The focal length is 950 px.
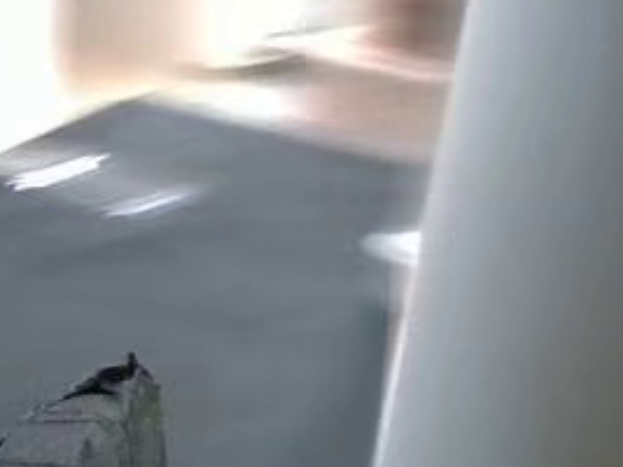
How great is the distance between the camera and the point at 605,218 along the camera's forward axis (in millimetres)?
47

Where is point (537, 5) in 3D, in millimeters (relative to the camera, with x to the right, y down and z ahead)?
(12, -12, 53)

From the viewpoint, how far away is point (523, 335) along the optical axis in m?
0.05

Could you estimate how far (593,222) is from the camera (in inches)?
1.89

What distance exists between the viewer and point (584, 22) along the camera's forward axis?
4.9cm

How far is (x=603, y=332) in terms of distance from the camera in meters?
0.05

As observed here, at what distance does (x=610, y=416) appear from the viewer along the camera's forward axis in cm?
4.8

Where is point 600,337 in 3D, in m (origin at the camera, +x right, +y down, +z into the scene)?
(0.015, 0.005, 0.048)

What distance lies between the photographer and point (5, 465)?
80mm

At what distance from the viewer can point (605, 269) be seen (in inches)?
1.87

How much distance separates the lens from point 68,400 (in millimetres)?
95
